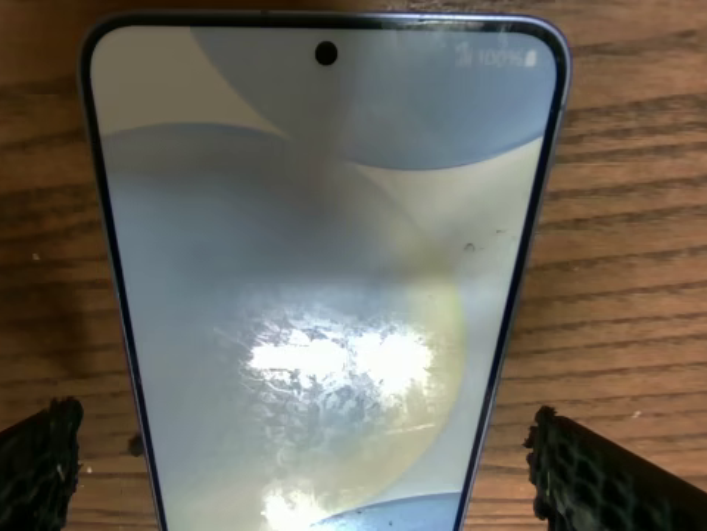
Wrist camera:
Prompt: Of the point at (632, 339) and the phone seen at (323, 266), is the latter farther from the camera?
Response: No.

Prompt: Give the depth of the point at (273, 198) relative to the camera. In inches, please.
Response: 3.2 inches.

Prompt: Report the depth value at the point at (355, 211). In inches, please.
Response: 3.3 inches.

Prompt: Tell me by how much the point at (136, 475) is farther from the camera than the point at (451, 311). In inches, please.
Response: 0.8 inches.

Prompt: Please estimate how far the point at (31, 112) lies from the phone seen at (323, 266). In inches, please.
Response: 2.2 inches.

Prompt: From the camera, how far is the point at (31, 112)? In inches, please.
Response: 3.0 inches.

